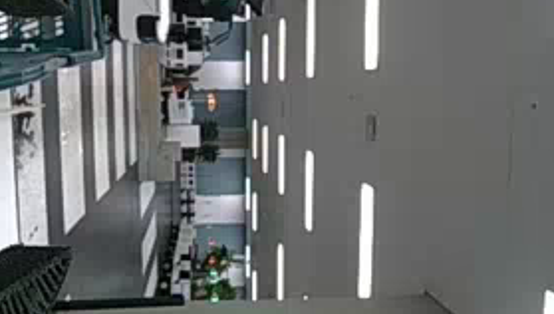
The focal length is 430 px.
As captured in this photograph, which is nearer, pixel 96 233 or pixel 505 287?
pixel 505 287

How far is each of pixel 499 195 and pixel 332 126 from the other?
125.85 inches

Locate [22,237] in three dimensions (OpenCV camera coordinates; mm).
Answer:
(-1431, 458, 2303)

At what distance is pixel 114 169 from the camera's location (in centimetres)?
469.8

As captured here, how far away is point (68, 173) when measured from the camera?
10.220ft

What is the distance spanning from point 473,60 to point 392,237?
180.8cm

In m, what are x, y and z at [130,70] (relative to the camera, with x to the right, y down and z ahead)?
(-1.996, -1.173, 5.614)

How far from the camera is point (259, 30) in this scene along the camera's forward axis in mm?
10074

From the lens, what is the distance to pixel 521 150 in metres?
2.411

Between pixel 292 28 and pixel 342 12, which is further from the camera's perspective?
pixel 292 28

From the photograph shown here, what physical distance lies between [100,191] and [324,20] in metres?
3.726

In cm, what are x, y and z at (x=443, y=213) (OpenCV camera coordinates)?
(114.8, 38.9, 317.0)

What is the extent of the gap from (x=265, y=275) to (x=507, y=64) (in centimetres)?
901.6

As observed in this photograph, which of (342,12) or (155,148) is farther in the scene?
(155,148)

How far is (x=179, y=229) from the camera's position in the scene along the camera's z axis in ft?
37.085

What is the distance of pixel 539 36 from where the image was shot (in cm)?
225.3

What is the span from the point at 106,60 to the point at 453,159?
3381 mm

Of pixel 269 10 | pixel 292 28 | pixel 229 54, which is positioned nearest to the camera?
pixel 292 28

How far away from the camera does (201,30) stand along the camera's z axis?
9.201 m

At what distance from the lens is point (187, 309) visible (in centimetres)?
301.4

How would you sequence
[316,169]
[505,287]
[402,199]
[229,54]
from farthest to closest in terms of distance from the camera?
[229,54]
[316,169]
[402,199]
[505,287]

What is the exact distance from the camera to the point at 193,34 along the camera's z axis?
9060mm

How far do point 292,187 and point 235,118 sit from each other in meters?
3.635
